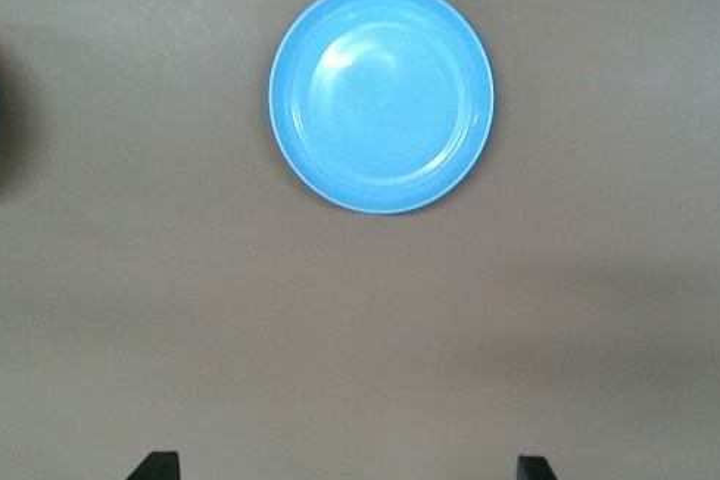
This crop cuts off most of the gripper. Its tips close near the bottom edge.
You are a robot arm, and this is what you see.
Query: From the camera, how far is the blue plate at pixel [382, 97] (centimetres)? Format: JSON
Result: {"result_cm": 51.6}
Query: How big is the sideways gap from the hand to the blue plate at pixel [382, 97], and which way (centimetres)? Format: JSON Count right as positive.
Result: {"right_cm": 0.6}
Query: which way in the cam pic up or down so the jaws face the blue plate at pixel [382, 97]
Format: JSON
Result: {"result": "up"}
